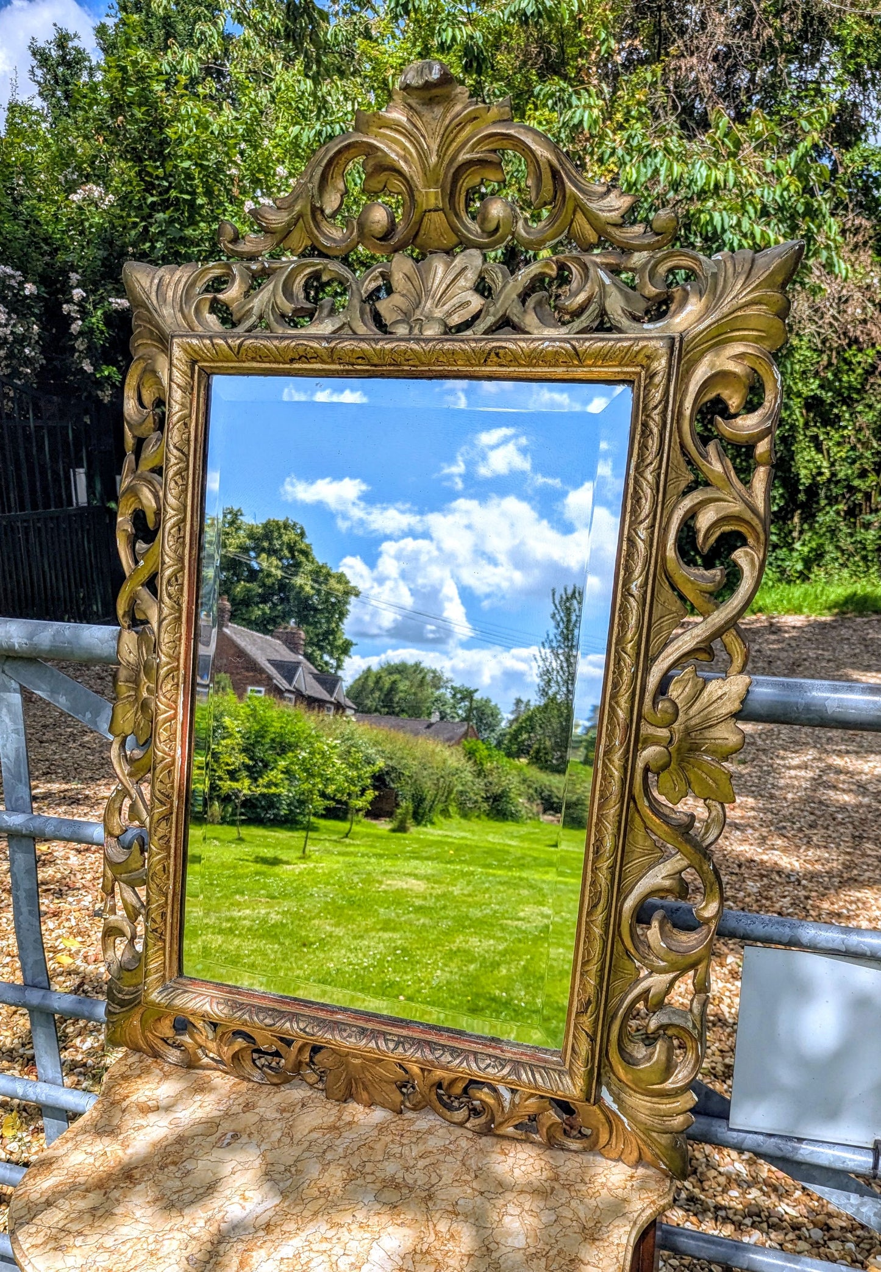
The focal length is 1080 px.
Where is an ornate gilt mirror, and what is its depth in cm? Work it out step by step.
Pixel: (470, 580)
Endpoints: (417, 1107), (463, 92)
Apparent span = sqrt((463 - 417)**2 + (1107 - 92)**2) = 1016 px
True span ~ 103.6 cm
Depth = focal length * true span / apparent span = 1080 * 103.6 / 1016 = 110.1 cm
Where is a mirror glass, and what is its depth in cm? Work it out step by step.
Pixel: (400, 691)
Endpoints: (380, 1011), (421, 380)
Apparent span = sqrt((421 - 380)**2 + (1011 - 380)**2) = 632 px
True span ~ 65.2 cm
Depth = focal length * true span / apparent span = 1080 * 65.2 / 632 = 111.4 cm
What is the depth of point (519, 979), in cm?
109.3
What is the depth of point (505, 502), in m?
1.067
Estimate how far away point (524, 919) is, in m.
1.092
